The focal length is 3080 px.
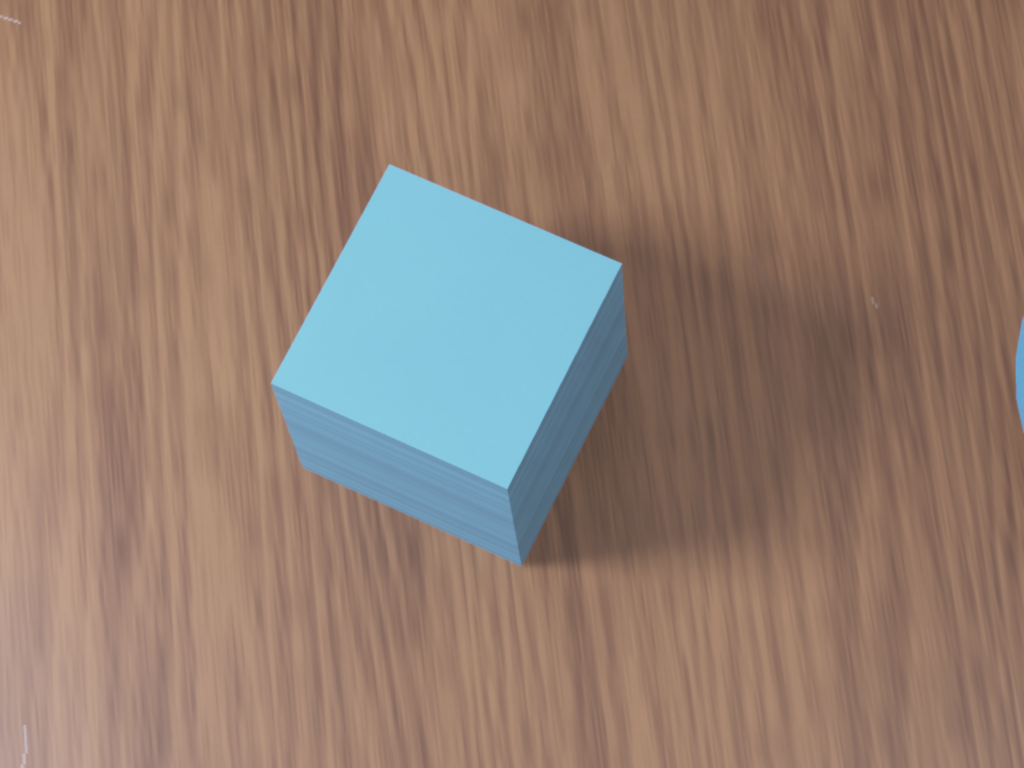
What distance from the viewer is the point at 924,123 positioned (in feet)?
2.136

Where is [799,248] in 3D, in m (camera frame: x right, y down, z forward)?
(0.060, -0.028, 0.643)

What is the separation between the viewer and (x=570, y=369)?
585 mm

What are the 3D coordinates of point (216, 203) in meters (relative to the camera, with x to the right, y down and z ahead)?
(-0.063, -0.038, 0.654)

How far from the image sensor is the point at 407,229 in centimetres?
59.5

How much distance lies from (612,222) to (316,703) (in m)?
0.119

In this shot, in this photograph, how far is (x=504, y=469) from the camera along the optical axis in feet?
1.892

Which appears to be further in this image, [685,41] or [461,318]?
[685,41]

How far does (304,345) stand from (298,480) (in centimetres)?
5.2

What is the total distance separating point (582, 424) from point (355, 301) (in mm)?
59

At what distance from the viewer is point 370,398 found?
583 millimetres

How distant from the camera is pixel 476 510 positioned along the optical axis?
1.967 feet

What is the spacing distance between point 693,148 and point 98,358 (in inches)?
5.23

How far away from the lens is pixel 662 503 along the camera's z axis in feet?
2.051

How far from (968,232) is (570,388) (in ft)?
0.336

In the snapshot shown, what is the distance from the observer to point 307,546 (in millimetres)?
626

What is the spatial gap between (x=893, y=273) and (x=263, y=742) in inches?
6.37

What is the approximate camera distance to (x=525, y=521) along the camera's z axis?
606 millimetres

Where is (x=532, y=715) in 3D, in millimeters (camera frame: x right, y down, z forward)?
(4, 66, 612)
